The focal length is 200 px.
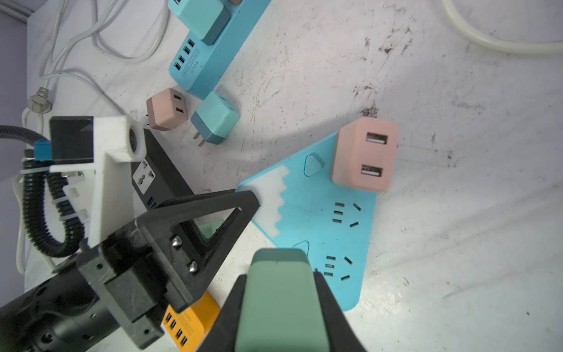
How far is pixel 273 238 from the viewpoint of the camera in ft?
0.57

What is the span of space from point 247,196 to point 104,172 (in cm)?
9.7

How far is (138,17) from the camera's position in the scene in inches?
13.01

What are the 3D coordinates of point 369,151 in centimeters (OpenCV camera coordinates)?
(5.7, -1.1, 12.3)

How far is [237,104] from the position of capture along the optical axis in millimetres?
250

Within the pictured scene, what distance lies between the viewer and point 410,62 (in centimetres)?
18.1

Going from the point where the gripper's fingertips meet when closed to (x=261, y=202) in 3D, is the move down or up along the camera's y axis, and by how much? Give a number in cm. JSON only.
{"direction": "up", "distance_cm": 2.4}

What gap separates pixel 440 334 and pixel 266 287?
18.8 centimetres

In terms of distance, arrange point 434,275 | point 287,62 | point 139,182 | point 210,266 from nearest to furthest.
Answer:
1. point 210,266
2. point 434,275
3. point 287,62
4. point 139,182

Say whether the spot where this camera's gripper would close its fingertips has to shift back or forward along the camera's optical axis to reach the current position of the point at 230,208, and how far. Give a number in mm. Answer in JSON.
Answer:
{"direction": "forward", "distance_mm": 61}

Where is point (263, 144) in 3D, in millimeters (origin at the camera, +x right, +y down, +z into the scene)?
(-17, -29, 235)

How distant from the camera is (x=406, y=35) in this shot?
0.601ft

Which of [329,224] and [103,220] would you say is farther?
[329,224]

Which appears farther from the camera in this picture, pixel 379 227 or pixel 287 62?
pixel 287 62

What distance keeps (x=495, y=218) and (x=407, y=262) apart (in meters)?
0.07

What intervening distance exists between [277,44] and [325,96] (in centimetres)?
8.6

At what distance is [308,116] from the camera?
0.706ft

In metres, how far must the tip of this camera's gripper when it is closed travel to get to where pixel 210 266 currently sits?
0.07

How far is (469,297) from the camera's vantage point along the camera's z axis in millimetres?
160

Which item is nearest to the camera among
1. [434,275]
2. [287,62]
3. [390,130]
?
[390,130]

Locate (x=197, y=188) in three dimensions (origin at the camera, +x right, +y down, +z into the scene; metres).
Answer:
(-0.110, 0.024, 0.270)

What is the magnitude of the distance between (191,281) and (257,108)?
17.8 centimetres

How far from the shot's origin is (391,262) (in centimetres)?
18.1

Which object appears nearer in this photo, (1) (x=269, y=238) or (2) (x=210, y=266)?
(2) (x=210, y=266)

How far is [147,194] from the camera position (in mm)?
262

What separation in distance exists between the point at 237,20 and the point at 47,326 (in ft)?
0.94

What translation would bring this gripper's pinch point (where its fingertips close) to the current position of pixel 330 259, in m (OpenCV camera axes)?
(0.045, 0.020, 0.074)
